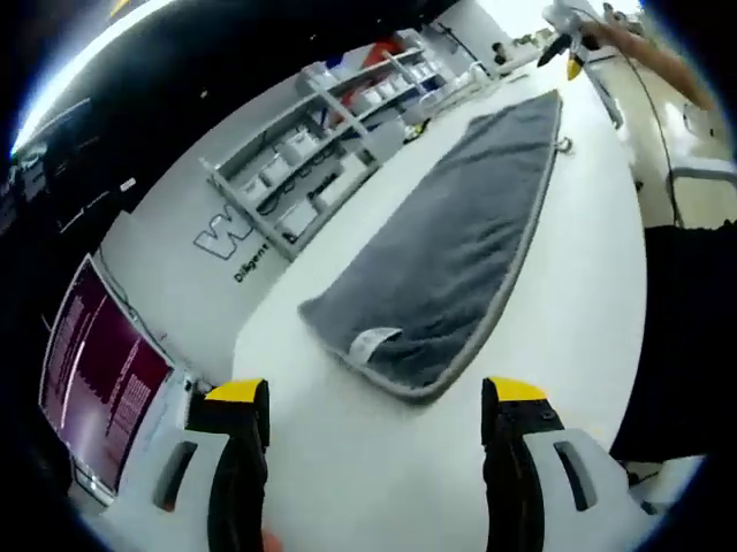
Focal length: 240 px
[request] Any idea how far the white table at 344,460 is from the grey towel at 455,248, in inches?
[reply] About 9.3 in apart.
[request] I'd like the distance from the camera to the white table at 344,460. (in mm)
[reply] The depth is 160 mm.
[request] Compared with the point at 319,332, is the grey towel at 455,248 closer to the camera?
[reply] Yes
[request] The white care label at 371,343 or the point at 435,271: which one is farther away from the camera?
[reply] I think the point at 435,271.
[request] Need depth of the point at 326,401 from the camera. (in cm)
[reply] 23.6 cm.
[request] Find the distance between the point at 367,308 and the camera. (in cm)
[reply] That's 29.7 cm.
